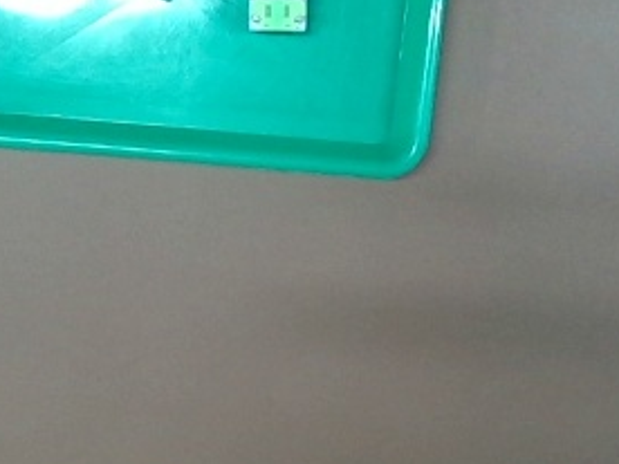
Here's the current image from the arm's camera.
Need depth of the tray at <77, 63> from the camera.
around 586 mm
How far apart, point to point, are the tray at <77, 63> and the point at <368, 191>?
around 219 mm
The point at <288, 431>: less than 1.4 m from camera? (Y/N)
Y
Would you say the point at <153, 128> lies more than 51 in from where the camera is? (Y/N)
N
